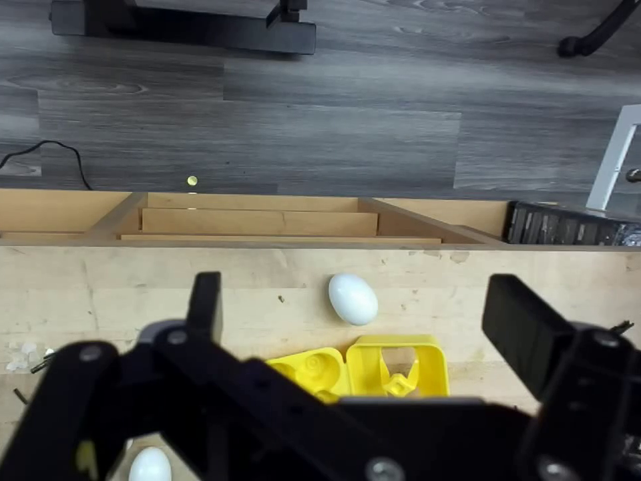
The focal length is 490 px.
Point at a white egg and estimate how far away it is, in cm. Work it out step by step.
Location: (350, 292)
Opposite edges: (331, 278), (372, 318)
Size in the image = √((372 − 331)² + (318 − 278)²) = 57 px
True size ≈ 6.0 cm
Distance from the camera = focal length × true size / size in the image = 490 × 6.0 / 57 = 51.6 cm
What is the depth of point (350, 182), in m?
1.646
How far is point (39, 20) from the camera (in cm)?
138.0
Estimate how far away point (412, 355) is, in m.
0.566
